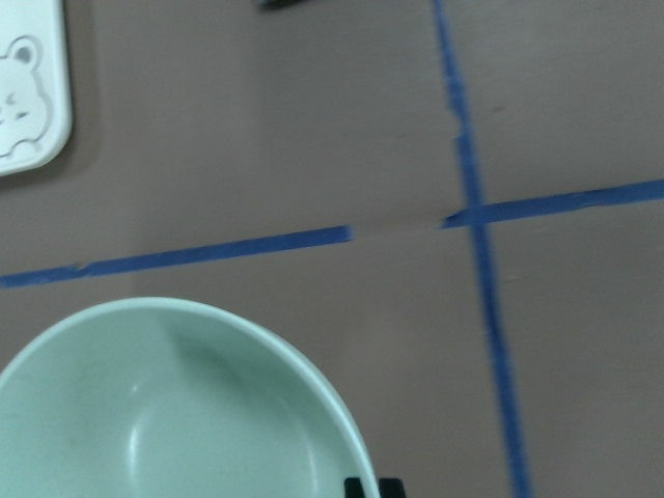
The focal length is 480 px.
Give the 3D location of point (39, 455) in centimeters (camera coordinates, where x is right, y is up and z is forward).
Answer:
(-11.2, -8.0, 18.2)

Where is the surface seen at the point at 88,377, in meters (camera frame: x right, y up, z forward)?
(-0.096, -0.051, 0.188)

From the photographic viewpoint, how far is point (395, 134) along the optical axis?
0.913 ft

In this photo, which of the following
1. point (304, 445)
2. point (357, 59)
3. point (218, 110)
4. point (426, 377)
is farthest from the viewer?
point (218, 110)

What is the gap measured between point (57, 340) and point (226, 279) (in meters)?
0.127

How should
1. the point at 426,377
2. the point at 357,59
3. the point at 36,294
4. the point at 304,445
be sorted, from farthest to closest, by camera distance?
the point at 36,294 → the point at 357,59 → the point at 426,377 → the point at 304,445

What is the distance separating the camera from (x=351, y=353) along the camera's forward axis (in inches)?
10.96

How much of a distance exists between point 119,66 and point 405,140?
0.206m

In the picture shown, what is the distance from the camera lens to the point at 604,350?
0.803 ft

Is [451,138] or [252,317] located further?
[252,317]

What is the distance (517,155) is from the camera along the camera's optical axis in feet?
0.855

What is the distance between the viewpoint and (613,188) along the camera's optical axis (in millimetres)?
248

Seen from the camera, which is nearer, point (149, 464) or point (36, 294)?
point (149, 464)

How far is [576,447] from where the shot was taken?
0.246m

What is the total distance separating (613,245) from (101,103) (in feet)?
1.090

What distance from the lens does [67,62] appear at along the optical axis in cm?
34.1

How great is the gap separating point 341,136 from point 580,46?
0.137m

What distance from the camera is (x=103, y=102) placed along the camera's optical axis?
33.2 centimetres

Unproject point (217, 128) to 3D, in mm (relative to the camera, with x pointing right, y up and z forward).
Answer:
(-75, 77, 309)

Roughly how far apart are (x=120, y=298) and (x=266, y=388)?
0.173m

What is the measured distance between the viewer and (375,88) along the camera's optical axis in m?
0.283

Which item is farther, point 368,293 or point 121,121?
point 121,121

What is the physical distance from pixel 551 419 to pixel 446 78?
0.635 ft
